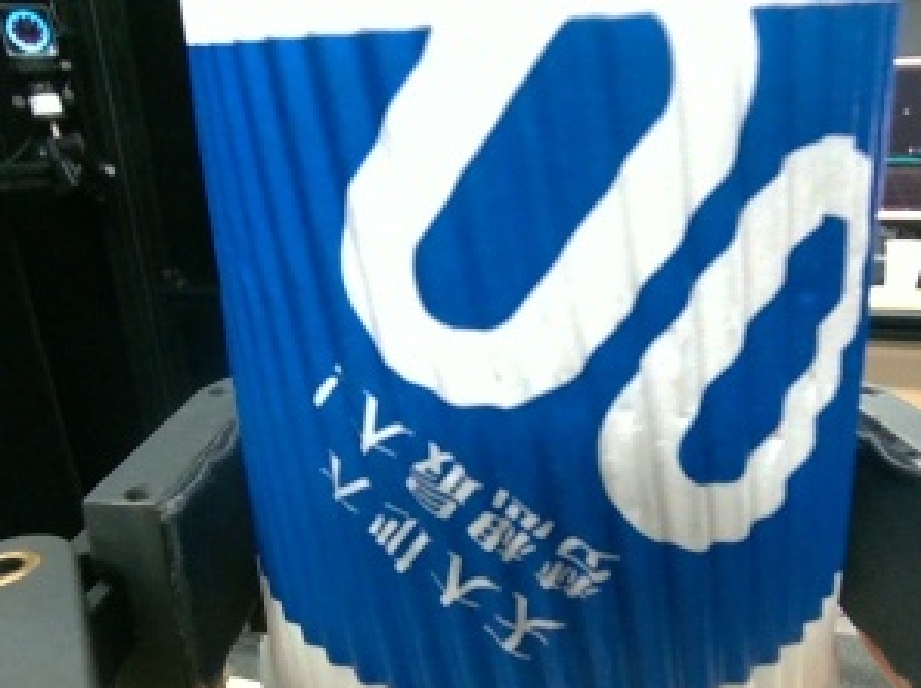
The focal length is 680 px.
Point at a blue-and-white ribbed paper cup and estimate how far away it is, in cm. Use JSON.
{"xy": [528, 385], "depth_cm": 5.1}
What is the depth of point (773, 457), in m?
0.056
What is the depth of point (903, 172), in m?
1.516
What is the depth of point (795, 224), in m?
0.050
